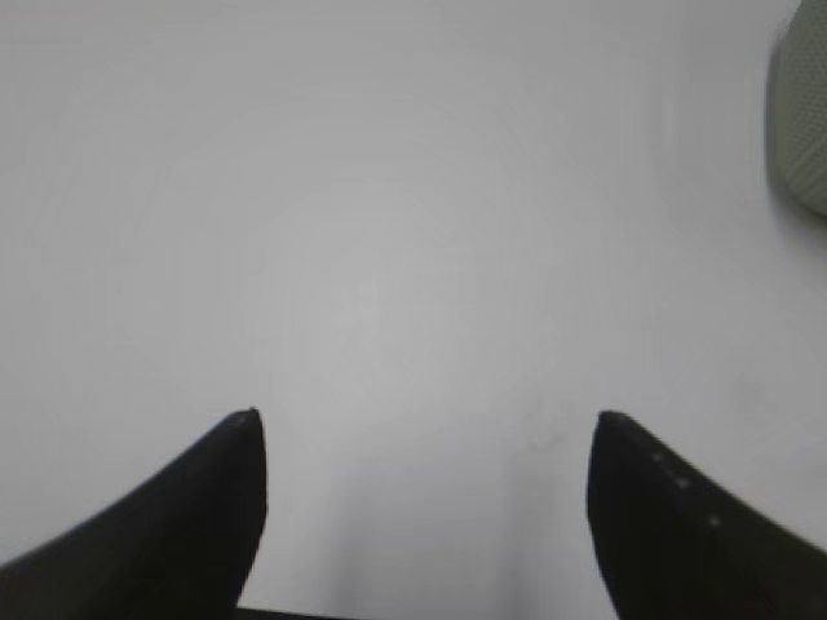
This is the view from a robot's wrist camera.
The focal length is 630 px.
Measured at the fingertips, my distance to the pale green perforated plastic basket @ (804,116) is 31.4 centimeters.
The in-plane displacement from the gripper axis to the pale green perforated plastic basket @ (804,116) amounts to 19.7 centimeters to the right and 4.2 centimeters up.
